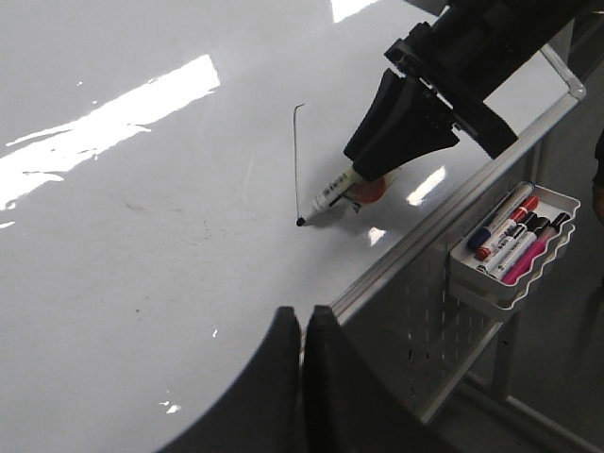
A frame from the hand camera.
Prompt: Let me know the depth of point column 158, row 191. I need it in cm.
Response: 33.1cm

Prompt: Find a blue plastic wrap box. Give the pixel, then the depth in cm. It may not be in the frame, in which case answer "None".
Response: None

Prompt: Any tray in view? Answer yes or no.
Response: yes

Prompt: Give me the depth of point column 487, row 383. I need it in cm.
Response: 112.0cm

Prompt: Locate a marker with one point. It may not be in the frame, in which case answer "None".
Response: column 328, row 196

